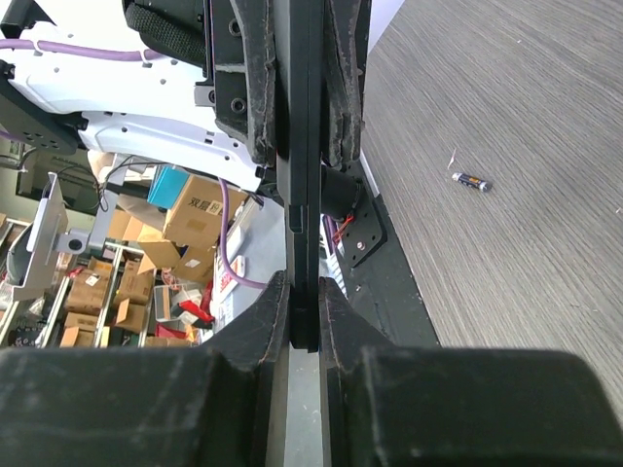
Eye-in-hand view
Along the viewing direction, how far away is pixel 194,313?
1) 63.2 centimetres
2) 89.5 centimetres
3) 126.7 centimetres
2
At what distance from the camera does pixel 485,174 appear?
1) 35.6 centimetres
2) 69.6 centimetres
1
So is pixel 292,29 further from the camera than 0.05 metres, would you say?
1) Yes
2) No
1
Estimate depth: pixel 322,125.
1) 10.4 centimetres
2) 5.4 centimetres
1
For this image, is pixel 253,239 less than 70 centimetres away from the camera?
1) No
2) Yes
1
